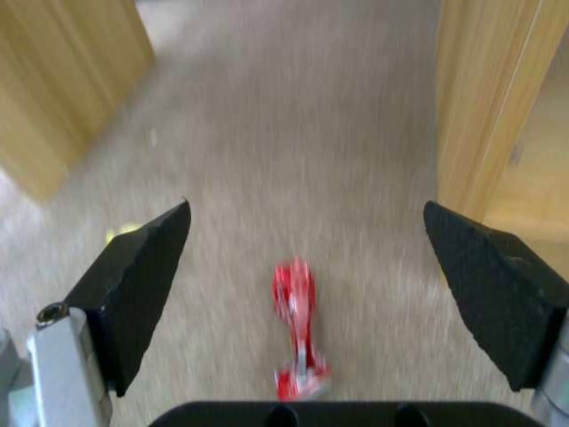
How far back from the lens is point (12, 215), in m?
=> Roughly 0.537 meters
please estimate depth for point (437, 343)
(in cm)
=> Roughly 29.1 centimeters
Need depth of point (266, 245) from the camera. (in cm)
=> Roughly 39.1 centimeters
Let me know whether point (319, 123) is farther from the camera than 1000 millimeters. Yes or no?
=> No
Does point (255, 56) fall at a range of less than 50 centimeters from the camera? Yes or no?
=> No
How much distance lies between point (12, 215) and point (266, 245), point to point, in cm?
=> Roughly 51.7 centimeters
